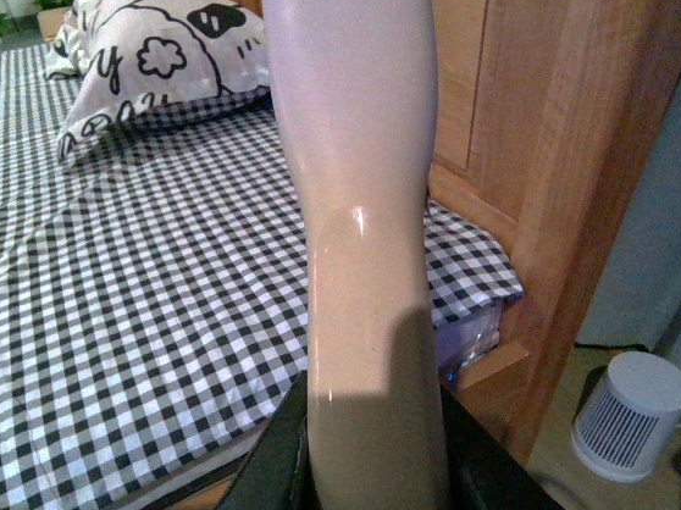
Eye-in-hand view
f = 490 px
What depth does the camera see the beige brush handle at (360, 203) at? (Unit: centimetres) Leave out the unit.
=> 9.1
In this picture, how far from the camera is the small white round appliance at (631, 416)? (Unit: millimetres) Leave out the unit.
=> 754
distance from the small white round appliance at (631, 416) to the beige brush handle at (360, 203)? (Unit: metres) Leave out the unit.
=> 0.847
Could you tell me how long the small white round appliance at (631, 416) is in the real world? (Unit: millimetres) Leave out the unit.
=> 229
